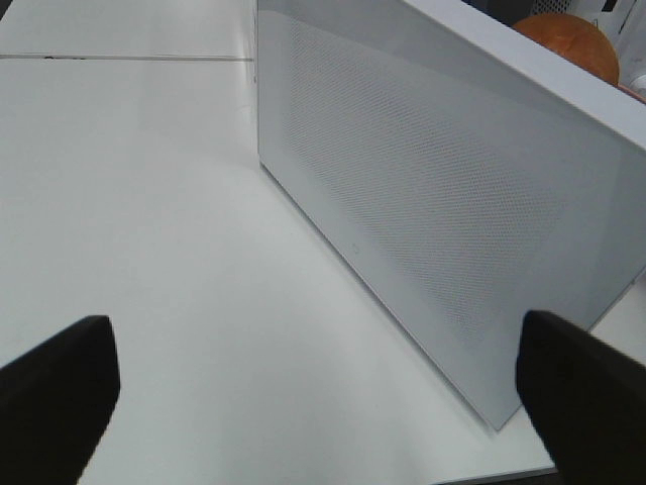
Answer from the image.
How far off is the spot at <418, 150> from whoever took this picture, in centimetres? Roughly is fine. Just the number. 32
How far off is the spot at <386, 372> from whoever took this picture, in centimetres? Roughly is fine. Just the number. 40
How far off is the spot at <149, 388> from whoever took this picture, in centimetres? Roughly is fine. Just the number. 38
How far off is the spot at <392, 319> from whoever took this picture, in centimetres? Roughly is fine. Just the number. 43
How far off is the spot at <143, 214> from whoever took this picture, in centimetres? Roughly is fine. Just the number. 50
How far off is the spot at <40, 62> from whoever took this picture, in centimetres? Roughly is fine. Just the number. 66
